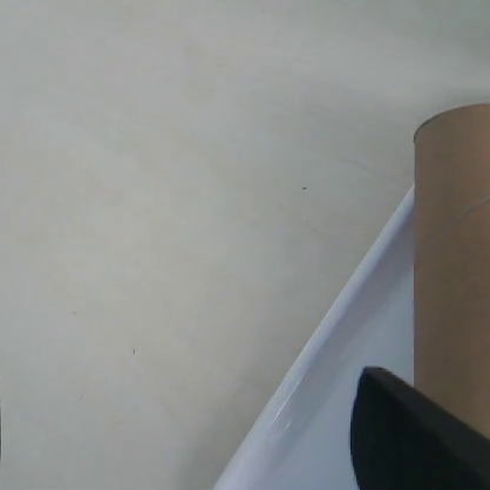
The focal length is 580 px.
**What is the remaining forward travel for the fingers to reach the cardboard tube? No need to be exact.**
0.11 m more.

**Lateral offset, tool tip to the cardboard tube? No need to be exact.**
0.12 m to the right or so.

